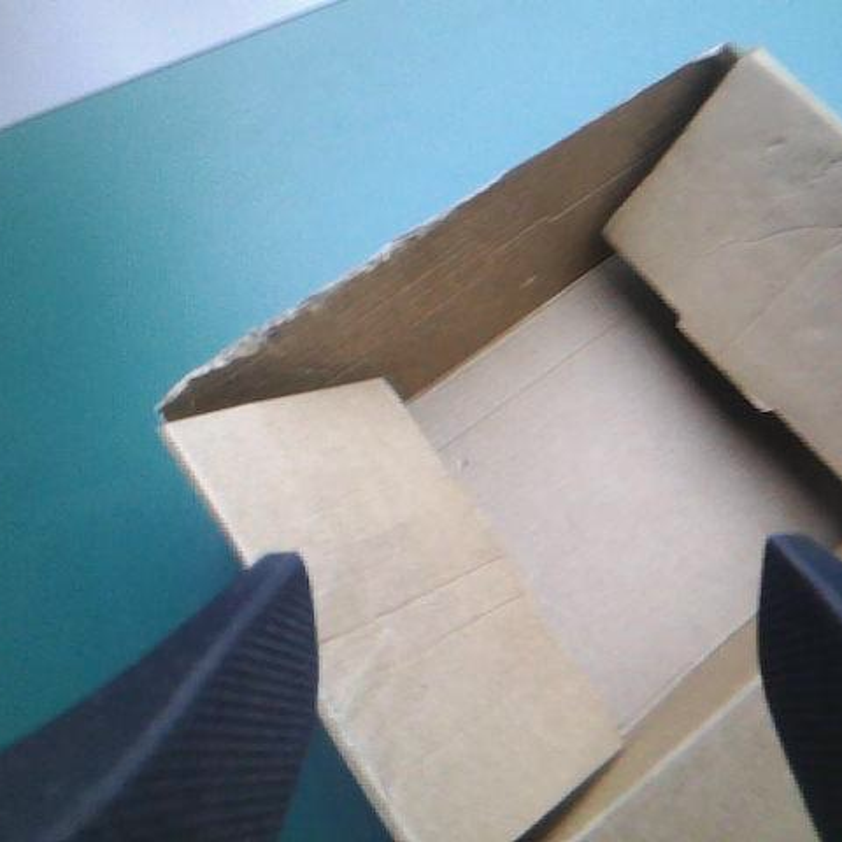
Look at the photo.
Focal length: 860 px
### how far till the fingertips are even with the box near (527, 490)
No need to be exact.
10 inches.

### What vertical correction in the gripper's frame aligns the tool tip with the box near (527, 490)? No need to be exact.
Down by 5 inches.

